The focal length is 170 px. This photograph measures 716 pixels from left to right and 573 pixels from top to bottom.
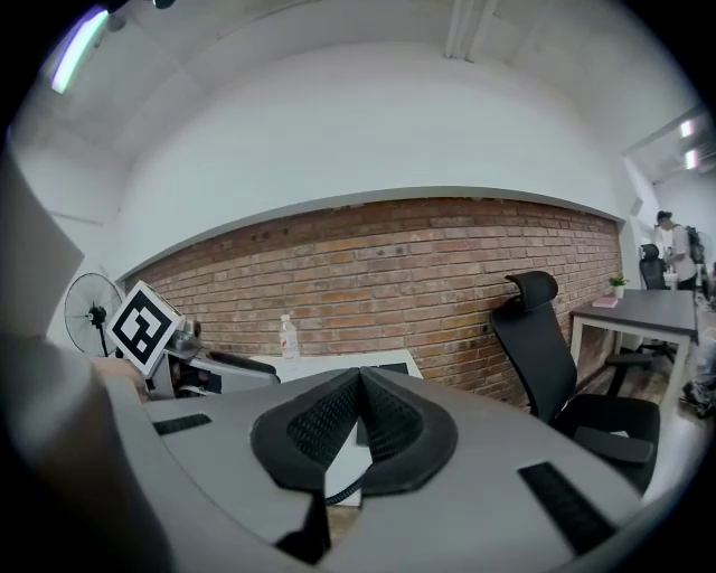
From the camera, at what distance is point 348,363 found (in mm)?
672

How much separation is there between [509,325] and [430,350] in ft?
1.186

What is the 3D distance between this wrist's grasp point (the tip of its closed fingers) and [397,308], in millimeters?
663

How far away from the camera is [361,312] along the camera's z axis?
757 millimetres

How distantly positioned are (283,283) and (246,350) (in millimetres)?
454

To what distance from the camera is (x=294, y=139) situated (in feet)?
2.086

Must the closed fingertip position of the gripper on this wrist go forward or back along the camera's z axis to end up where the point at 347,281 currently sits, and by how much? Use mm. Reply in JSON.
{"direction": "forward", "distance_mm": 656}

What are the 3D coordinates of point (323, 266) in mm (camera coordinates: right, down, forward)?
(-167, -88, 771)

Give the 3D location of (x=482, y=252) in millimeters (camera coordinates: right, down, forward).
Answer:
(598, -163, 711)

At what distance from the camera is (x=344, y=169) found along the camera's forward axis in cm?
62.2

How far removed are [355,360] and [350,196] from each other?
2.257ft

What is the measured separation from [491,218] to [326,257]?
86.0 centimetres

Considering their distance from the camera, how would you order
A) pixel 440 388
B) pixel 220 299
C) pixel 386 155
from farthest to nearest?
pixel 220 299 > pixel 386 155 > pixel 440 388

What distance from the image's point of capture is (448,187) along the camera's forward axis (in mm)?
600

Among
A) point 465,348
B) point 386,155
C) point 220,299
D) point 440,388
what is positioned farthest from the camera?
point 220,299

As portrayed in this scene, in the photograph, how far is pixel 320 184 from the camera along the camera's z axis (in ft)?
2.066

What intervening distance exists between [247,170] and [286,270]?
1.814 feet

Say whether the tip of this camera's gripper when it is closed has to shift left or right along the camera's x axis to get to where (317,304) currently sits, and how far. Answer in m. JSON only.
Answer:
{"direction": "left", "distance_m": 0.192}

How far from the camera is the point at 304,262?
0.779 meters

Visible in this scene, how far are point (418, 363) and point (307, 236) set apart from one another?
0.805 metres

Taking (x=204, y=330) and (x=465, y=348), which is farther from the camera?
(x=204, y=330)

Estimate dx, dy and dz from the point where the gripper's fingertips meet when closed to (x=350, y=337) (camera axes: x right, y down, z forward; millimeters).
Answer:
(-35, 185, 654)

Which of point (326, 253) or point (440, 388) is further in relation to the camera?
point (326, 253)

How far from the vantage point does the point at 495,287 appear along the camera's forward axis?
70.6cm

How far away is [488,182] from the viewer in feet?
1.880

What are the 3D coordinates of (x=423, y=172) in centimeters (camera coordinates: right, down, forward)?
(26.1, -46.5, 59.7)
